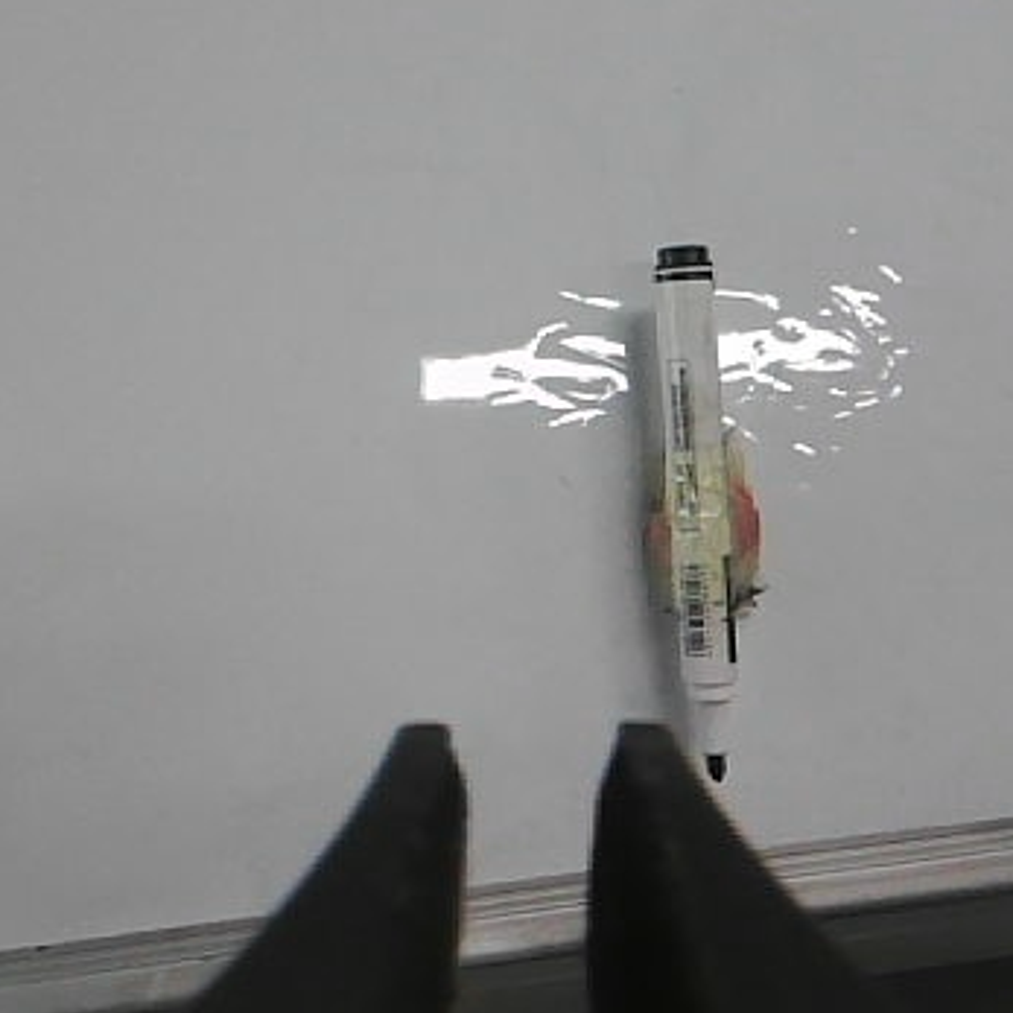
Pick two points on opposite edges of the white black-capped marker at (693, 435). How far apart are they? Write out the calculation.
Real size: about 13.5 cm
Opposite edges: (683, 245), (711, 776)
Apparent size = sqrt((711 - 683)^2 + (776 - 245)^2) = 532 px
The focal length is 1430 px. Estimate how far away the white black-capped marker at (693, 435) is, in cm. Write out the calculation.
Depth = focal length * real size / apparent size = 1430 * 13.5 / 532 = 36.3 cm
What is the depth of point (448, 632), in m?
0.374
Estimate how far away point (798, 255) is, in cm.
39.0
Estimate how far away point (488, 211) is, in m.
0.379
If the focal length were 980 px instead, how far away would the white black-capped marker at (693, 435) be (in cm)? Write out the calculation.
Depth = focal length * real size / apparent size = 980 * 13.5 / 532 = 24.9 cm
